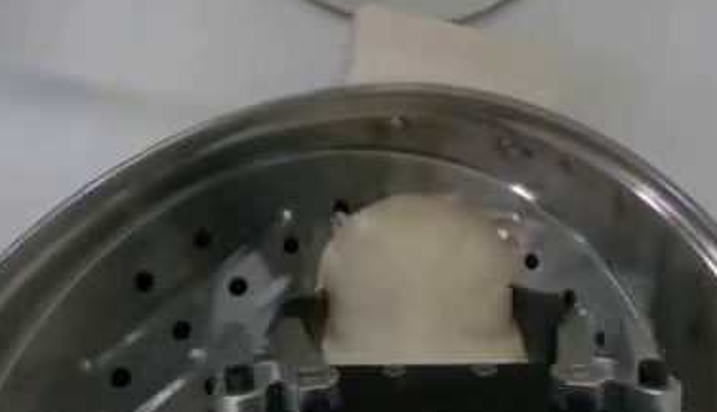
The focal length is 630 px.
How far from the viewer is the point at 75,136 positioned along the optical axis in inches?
14.79

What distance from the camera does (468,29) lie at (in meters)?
0.43

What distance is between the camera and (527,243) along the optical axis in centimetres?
26.8

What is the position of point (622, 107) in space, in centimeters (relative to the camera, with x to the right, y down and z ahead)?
(19.9, -7.4, 45.6)

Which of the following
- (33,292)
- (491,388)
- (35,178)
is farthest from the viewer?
(35,178)

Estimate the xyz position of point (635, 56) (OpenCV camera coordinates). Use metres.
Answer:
(0.214, -0.115, 0.464)

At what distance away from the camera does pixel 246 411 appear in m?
0.15

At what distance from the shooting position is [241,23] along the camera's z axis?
40.2 cm

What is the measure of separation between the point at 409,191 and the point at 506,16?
9.23 inches

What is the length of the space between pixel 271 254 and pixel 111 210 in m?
0.07

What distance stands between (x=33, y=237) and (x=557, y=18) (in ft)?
1.26

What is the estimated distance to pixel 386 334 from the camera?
0.23 m

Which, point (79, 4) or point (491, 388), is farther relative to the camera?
point (79, 4)

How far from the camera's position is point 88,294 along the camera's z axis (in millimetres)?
220

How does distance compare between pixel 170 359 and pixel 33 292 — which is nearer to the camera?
pixel 33 292

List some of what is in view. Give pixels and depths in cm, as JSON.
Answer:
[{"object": "perforated tray", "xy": [145, 355], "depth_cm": 24.0}, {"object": "baozi", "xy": [414, 277], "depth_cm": 23.0}]

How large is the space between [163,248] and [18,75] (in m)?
0.21

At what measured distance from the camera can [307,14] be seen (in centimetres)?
41.1
